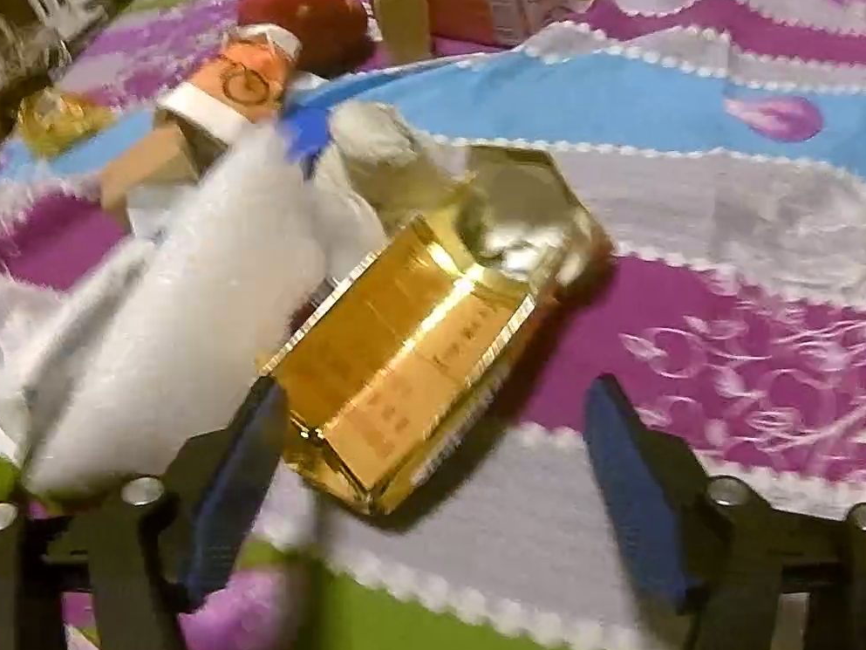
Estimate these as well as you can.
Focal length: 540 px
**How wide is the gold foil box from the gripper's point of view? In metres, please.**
0.045 m

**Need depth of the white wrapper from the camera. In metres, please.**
0.118 m

